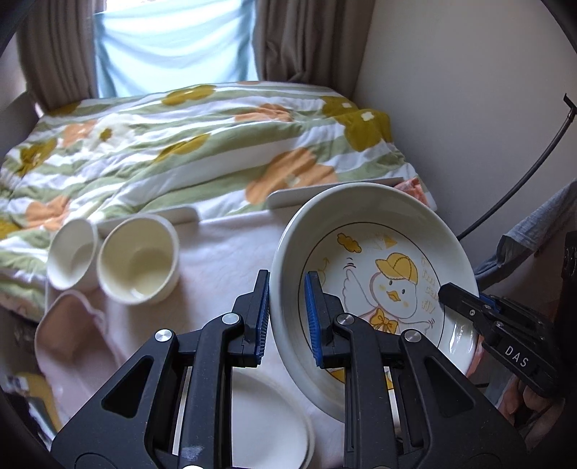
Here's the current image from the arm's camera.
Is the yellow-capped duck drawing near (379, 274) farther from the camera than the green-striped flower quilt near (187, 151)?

no

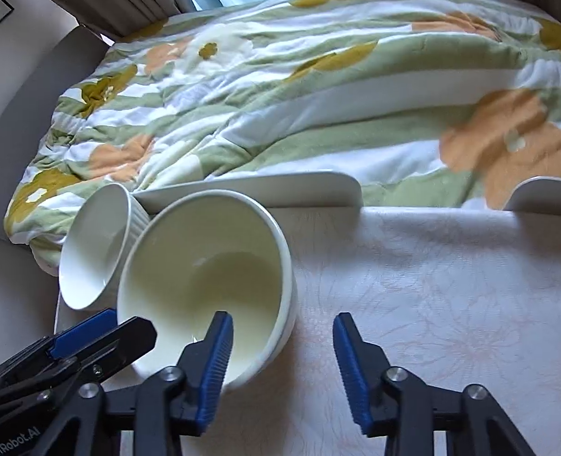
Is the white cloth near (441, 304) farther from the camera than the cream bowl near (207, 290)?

no

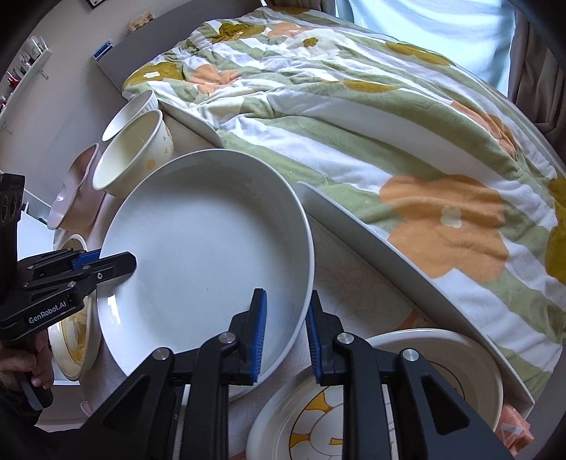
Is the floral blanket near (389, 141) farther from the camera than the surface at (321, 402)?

yes

